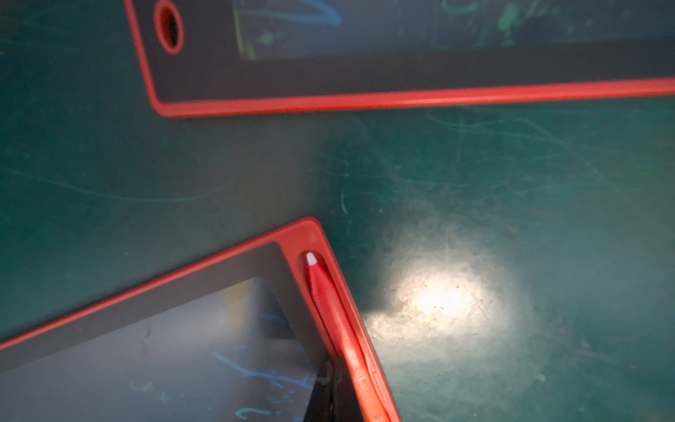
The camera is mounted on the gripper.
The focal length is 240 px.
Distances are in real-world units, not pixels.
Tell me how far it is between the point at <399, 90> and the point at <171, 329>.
Looks like 12 centimeters.
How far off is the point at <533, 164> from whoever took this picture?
Roughly 7 centimeters.
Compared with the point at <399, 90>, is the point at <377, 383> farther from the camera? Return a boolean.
true
